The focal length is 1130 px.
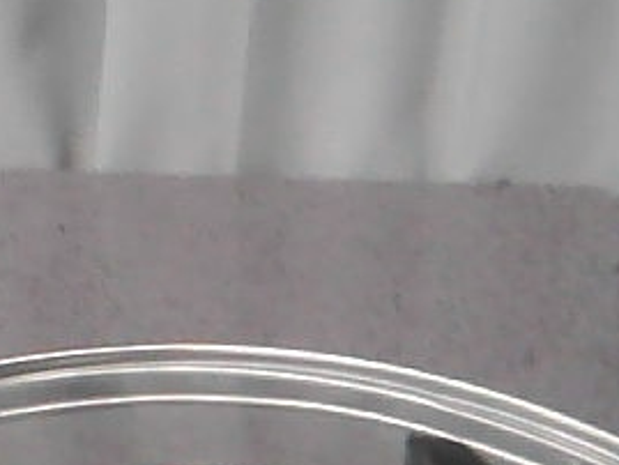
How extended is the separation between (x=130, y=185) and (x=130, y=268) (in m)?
0.100

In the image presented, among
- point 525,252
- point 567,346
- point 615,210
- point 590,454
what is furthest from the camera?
point 615,210

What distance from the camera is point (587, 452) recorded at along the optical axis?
213mm

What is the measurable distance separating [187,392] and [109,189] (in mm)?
362

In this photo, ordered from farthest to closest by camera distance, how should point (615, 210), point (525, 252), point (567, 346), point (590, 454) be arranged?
point (615, 210)
point (525, 252)
point (567, 346)
point (590, 454)

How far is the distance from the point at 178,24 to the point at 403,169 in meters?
0.142

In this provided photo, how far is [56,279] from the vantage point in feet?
1.580

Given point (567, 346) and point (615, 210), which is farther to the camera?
point (615, 210)

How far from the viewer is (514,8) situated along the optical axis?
0.570 meters

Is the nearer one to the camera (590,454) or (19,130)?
(590,454)

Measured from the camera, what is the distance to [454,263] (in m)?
0.517

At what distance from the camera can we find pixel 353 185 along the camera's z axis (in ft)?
1.968

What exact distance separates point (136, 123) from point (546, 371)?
260mm

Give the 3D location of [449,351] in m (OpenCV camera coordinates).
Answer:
(0.053, 0.046, 0.442)

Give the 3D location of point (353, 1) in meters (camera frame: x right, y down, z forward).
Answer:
(0.021, -0.115, 0.572)

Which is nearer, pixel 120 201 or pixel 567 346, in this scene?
pixel 567 346

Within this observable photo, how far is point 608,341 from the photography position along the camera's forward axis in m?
0.457

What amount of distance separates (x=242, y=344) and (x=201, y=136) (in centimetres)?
18.3

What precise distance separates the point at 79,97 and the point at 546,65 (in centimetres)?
23.8

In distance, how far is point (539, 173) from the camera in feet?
1.986

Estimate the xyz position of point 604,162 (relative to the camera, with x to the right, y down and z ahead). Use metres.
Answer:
(0.149, -0.036, 0.599)

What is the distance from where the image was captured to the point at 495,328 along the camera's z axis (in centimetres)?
46.2

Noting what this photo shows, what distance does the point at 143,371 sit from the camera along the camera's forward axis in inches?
9.01
